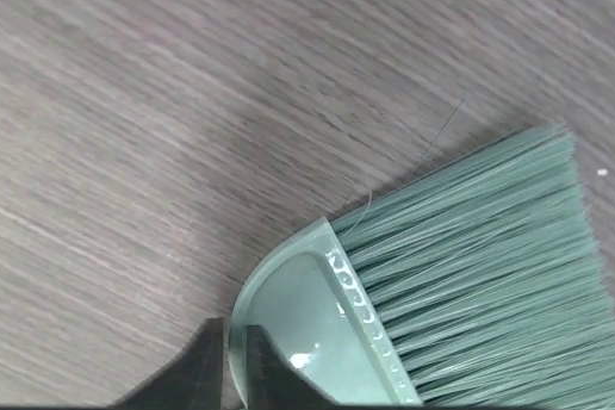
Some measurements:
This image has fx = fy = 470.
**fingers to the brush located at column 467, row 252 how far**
7.6 cm.

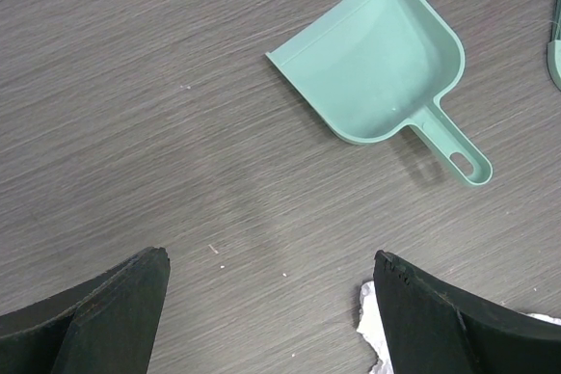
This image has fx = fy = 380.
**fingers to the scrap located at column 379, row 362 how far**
24.4 cm.

